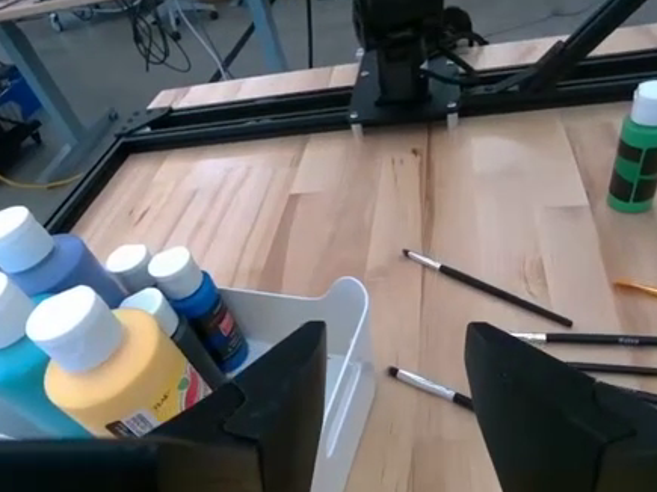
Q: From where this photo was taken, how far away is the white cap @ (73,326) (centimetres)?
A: 17.9 cm
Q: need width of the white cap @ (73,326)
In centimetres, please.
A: 3.1 cm
